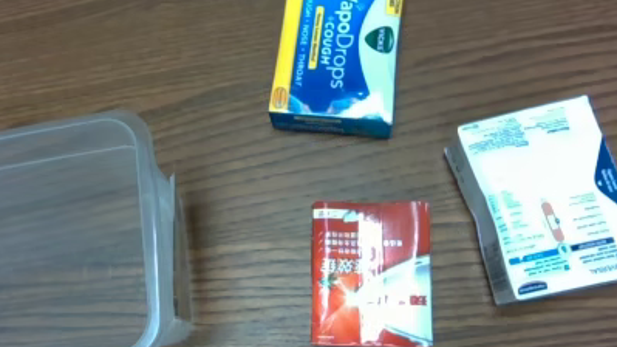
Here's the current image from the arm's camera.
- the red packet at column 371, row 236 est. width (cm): 6.7
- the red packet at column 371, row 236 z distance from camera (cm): 30.2
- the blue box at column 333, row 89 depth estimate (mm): 329
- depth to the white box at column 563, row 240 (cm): 27.7
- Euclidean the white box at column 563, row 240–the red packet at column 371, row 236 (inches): 4.1
